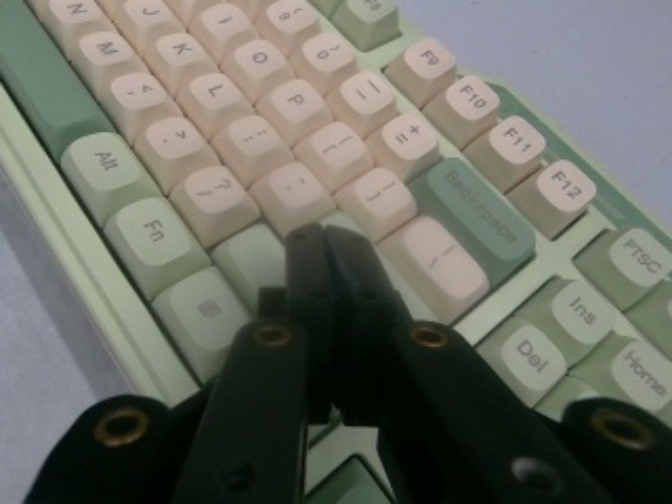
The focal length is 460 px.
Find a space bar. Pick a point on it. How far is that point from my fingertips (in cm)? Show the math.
Where the fingertips would meet: pixel (322, 278), depth ≈ 11.2 cm
Space bar: pixel (59, 110), depth ≈ 11.9 cm
Forward = object depth - fingertip depth = 11.9 - 11.2 = 0.7 cm
Right of the fingertips ≈ -6.8 cm
Down from the fingertips ≈ -4.4 cm
Straight-line distance = √(forward² + right² + down²) = √(0.7² + (-6.8)² + (-4.4)²) = 8.1 cm
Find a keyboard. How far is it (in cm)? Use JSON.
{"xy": [196, 124], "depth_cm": 12.9}
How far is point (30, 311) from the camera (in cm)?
12.1
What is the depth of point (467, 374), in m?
0.06
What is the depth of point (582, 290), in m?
0.12
